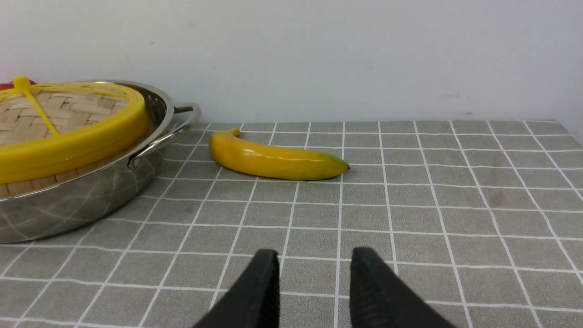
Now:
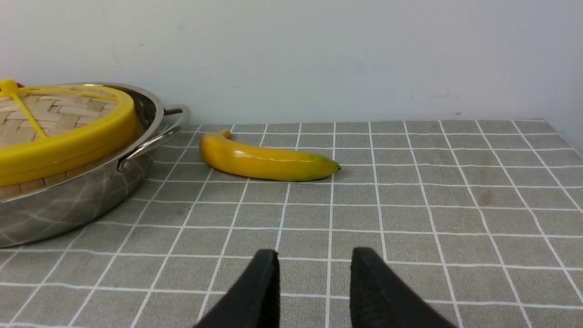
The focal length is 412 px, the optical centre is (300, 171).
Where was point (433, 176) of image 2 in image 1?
[443, 176]
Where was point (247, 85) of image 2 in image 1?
[257, 84]
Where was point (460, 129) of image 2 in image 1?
[471, 130]
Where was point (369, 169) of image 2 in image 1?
[378, 169]
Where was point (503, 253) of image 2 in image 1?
[515, 254]
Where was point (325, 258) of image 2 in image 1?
[334, 257]
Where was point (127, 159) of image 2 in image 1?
[138, 157]
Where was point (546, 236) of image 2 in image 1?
[558, 238]
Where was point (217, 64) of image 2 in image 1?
[226, 62]
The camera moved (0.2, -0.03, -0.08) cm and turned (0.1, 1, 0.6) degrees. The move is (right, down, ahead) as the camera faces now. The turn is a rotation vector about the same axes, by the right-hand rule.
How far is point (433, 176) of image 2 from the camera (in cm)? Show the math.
Match in image 1: (443, 176)
Lens distortion: small
Corrected for the turn = (443, 176) rotated by (-0.1, -1, -0.6) degrees = (435, 175)
Disparity in x = 435 - 433 = 2 px, too small to triangulate
Depth by eye ≈ 46.0 cm
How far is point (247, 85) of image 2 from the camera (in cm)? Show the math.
Match in image 1: (257, 84)
Lens distortion: small
Corrected for the turn = (257, 84) rotated by (-0.1, -1, -0.6) degrees = (249, 85)
Disparity in x = 249 - 247 = 2 px, too small to triangulate
Depth by eye ≈ 58.0 cm
